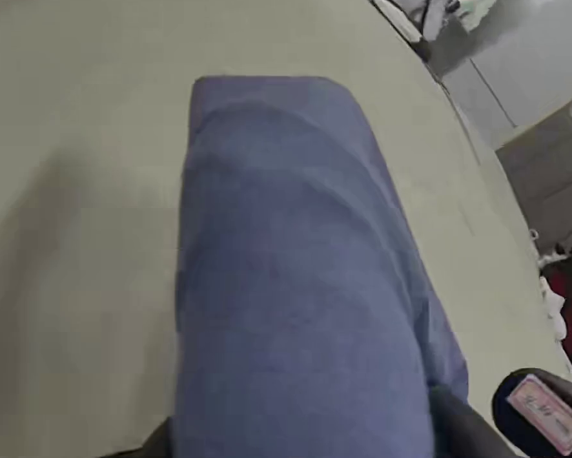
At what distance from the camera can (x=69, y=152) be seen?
5.41 inches

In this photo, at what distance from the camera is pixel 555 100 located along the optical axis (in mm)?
2681

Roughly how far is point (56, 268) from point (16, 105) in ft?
0.241

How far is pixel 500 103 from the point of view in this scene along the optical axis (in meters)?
2.882

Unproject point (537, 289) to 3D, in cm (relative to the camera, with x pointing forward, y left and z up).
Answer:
(72.5, -58.8, -15.1)

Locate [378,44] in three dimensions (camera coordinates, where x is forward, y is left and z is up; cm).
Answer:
(65.2, -17.8, 36.8)

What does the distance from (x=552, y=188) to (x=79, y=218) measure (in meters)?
1.268

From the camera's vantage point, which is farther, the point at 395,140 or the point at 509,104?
the point at 509,104

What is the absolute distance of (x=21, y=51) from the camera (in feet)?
0.438

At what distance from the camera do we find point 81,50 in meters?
0.160

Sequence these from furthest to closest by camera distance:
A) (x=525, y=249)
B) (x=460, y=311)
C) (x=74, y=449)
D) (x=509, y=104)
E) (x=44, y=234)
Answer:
1. (x=509, y=104)
2. (x=525, y=249)
3. (x=460, y=311)
4. (x=44, y=234)
5. (x=74, y=449)

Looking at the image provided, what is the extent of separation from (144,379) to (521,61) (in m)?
3.536

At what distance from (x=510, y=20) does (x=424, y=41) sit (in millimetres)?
898

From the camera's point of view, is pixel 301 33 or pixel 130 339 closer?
pixel 130 339

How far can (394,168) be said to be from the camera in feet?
1.257

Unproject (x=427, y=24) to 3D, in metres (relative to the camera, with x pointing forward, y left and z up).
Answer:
(2.566, -1.139, 1.697)

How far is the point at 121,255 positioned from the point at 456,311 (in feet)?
1.046

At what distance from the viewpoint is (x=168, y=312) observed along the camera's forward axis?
14.2 cm

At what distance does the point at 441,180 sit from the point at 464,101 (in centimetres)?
304.1

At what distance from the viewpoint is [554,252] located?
2.765 feet

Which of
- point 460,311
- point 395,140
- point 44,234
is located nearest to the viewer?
point 44,234

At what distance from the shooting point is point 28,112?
0.421 feet

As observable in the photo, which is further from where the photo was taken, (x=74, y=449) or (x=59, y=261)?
(x=59, y=261)
